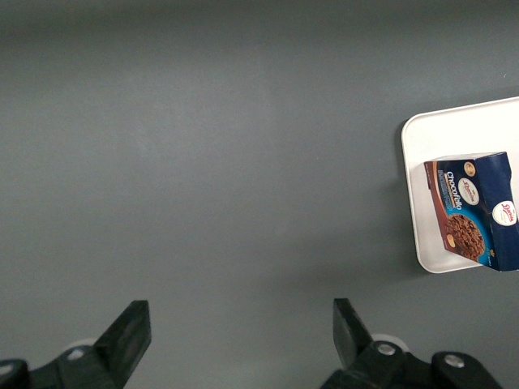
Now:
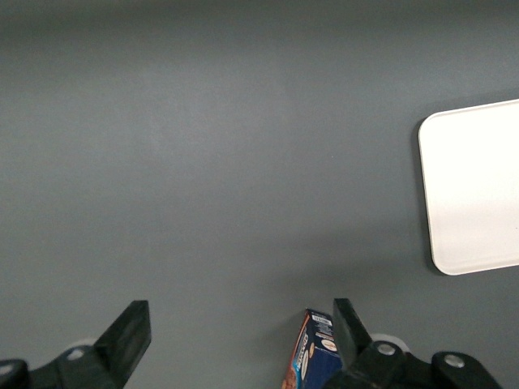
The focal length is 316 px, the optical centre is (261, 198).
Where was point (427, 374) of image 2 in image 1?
on the gripper
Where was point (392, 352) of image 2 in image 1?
on the gripper
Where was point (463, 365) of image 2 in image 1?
on the gripper
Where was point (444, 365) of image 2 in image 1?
on the gripper
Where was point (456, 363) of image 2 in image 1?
on the gripper
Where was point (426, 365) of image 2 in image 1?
on the gripper
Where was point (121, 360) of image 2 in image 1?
on the gripper
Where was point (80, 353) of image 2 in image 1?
on the gripper
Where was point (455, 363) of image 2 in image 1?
on the gripper
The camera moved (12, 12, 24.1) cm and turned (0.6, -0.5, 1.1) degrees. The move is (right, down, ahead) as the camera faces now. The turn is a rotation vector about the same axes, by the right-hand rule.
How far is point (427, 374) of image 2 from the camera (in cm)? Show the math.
In image 1: it moves with the camera, so can't triangulate
Depth ≈ 9.7 cm
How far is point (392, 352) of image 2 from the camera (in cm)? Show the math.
In image 1: it moves with the camera, so can't triangulate
Depth ≈ 10.1 cm
